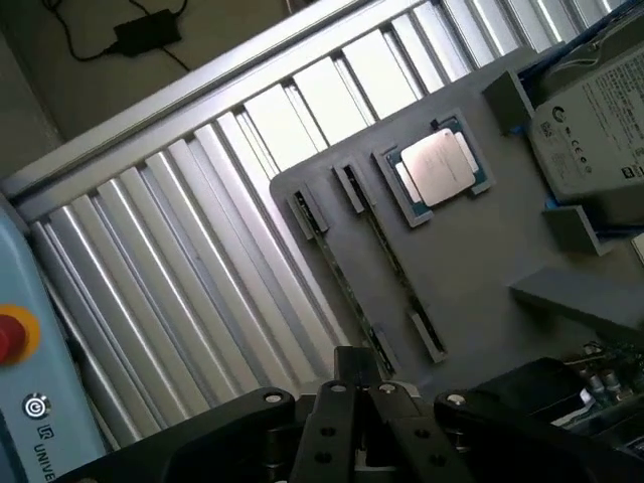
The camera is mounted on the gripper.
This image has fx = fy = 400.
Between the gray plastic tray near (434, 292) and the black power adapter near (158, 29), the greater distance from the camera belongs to the black power adapter.
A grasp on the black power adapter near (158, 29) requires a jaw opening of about ninety-three millimetres.
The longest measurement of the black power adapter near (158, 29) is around one hundred eighty-seven millimetres.
